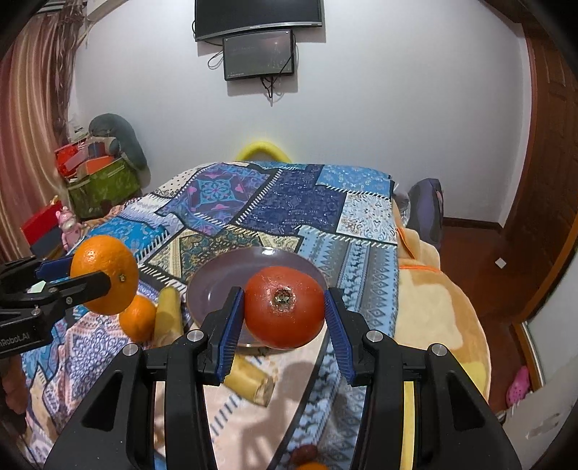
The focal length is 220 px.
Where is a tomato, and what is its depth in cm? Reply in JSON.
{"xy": [284, 299], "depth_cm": 10.9}
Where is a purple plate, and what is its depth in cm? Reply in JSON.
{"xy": [231, 268], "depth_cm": 34.1}
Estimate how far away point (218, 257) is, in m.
0.351
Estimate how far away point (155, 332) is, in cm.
20.8
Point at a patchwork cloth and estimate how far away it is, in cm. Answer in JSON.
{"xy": [330, 214], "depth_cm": 45.6}
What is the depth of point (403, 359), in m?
0.065
